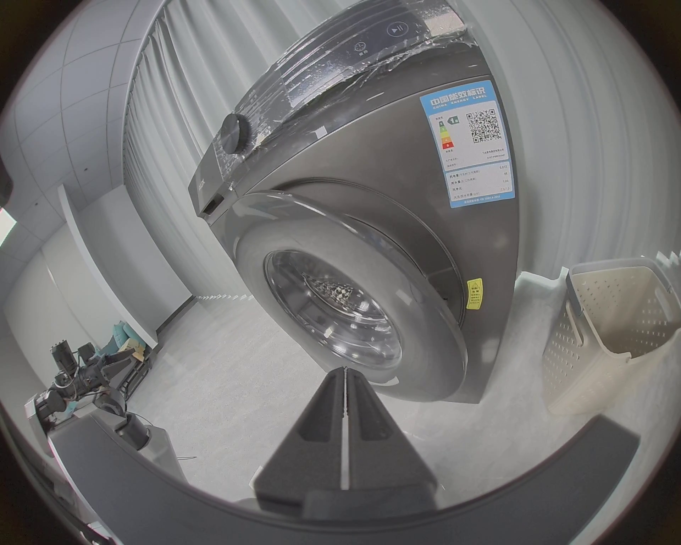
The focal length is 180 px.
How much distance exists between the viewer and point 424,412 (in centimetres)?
46.8

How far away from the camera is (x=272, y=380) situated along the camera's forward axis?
2.726 ft

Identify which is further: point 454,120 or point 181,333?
point 181,333

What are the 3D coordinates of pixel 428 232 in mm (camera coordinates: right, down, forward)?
(101, -45, 197)

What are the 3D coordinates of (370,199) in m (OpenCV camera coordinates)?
(0.034, -0.085, 0.205)

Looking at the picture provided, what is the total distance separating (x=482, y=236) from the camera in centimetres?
16.6

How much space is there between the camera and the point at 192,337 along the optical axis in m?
1.722

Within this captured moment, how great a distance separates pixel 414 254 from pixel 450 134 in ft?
0.471

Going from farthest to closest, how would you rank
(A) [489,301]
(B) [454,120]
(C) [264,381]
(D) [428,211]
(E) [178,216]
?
(E) [178,216]
(C) [264,381]
(A) [489,301]
(D) [428,211]
(B) [454,120]

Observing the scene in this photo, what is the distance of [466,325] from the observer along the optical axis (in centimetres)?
24.9

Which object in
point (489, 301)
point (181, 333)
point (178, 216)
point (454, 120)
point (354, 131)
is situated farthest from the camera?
point (181, 333)

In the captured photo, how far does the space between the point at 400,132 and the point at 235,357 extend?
144.6 centimetres

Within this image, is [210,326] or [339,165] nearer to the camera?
[339,165]

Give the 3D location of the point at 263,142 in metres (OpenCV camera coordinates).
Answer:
(-0.099, -0.167, 0.197)

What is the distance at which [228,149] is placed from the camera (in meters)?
0.214

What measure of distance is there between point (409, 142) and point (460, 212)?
0.282 feet

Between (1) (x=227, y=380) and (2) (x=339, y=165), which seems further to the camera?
(1) (x=227, y=380)

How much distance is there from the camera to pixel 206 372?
108.3 cm

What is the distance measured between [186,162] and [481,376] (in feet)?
6.377

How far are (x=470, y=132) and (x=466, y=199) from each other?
0.064 m

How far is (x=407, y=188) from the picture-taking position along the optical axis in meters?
0.175

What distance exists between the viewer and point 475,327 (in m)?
0.242

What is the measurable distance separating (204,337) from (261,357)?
1107 millimetres
